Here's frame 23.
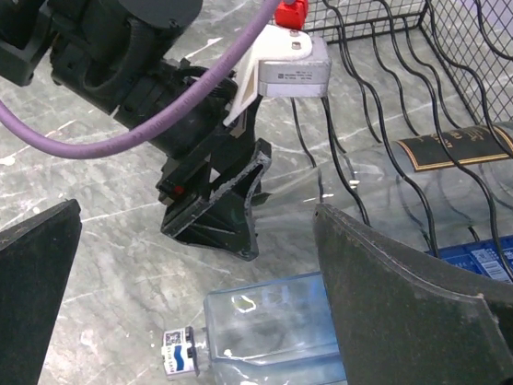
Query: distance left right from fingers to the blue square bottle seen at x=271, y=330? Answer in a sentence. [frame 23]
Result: The left/right displacement of the blue square bottle seen at x=271, y=330 relative to the tool tip is 48 millimeters right.
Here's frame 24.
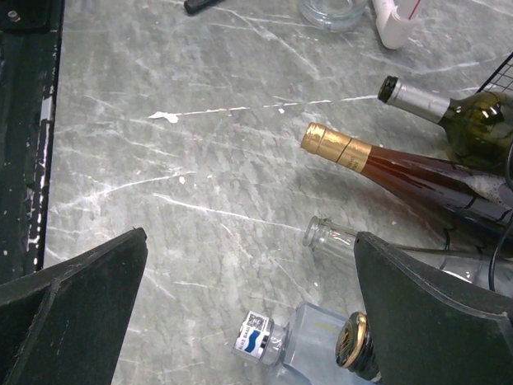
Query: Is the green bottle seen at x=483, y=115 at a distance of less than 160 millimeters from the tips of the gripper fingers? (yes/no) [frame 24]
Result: No.
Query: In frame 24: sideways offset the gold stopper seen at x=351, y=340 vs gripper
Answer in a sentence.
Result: Lining my fingers up with the gold stopper seen at x=351, y=340 takes a sideways move of 49 millimeters right.
